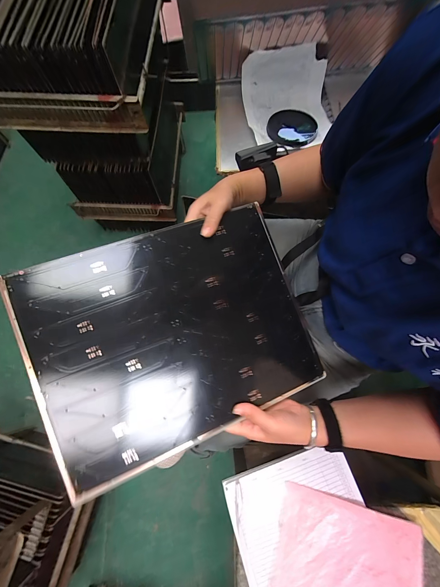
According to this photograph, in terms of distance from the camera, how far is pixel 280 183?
1.342 ft

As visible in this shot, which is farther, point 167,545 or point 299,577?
point 167,545

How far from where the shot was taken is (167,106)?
102.5 centimetres

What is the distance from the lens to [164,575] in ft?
2.547

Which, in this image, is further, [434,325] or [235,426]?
[235,426]

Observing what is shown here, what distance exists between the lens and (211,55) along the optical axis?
55.7 cm

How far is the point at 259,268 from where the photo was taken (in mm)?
380

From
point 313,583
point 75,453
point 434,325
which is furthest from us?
point 313,583

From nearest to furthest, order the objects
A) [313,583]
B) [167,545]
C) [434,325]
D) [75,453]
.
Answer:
1. [434,325]
2. [75,453]
3. [313,583]
4. [167,545]

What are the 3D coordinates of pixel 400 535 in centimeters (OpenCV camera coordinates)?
(28.3, 37.9, 37.3)

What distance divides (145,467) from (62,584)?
76.9cm

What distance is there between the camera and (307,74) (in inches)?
23.13

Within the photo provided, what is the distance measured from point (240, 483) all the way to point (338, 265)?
0.389 m

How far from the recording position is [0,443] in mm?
738

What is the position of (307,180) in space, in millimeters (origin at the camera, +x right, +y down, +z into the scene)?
(151, -193, 409)

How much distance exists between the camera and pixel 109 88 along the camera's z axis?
563 mm

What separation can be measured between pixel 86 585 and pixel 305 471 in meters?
0.927

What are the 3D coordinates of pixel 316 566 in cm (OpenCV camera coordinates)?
(15.0, 42.3, 36.9)

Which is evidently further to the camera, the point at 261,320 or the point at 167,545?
the point at 167,545

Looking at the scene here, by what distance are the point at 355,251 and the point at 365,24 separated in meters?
0.562

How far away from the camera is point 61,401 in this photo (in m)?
0.305

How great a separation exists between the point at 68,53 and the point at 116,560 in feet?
4.551

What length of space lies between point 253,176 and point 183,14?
0.461 meters
